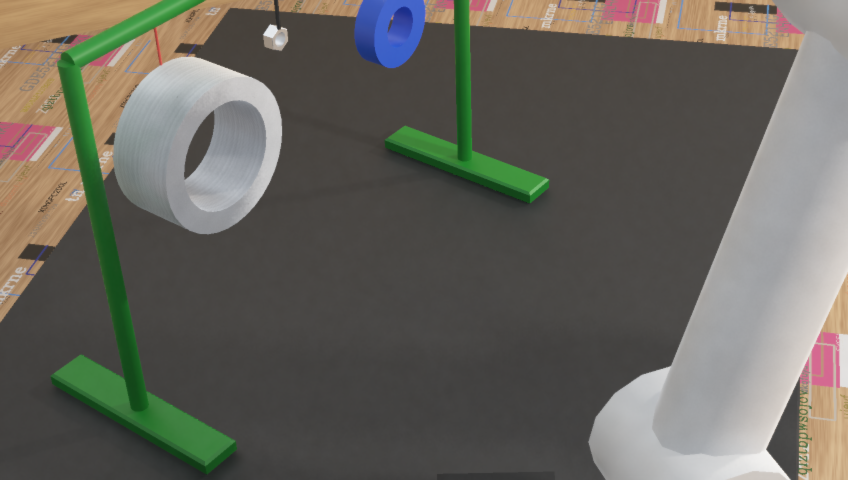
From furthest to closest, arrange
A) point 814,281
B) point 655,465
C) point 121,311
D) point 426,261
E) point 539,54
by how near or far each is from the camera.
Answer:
point 539,54 > point 426,261 > point 121,311 > point 655,465 > point 814,281

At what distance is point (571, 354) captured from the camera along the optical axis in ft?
3.440

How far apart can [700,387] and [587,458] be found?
0.237 metres

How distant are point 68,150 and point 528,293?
68.27 inches

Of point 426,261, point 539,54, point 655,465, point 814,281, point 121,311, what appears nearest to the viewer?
point 814,281

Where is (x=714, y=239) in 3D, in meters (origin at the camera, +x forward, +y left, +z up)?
(1.159, -0.240, 0.000)

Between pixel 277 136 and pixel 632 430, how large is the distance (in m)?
0.323

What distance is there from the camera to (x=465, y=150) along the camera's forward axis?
123.9 centimetres

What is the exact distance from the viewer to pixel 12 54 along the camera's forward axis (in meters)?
2.975

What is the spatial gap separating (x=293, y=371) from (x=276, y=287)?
0.344 ft

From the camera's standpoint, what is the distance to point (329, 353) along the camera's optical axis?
3.475 ft

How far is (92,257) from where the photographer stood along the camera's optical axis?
1169 millimetres

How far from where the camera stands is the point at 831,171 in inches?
26.10

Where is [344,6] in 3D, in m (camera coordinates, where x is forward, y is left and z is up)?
(3.103, 0.176, 0.517)

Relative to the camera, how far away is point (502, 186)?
121.7cm

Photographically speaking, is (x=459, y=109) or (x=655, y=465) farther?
(x=459, y=109)

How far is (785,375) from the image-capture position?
726mm

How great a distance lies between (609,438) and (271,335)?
363 millimetres

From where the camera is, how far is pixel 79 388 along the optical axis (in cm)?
101.9

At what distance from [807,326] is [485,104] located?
675 mm

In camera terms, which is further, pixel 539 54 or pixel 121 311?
pixel 539 54

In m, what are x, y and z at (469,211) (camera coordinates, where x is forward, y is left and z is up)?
(1.204, -0.039, 0.024)
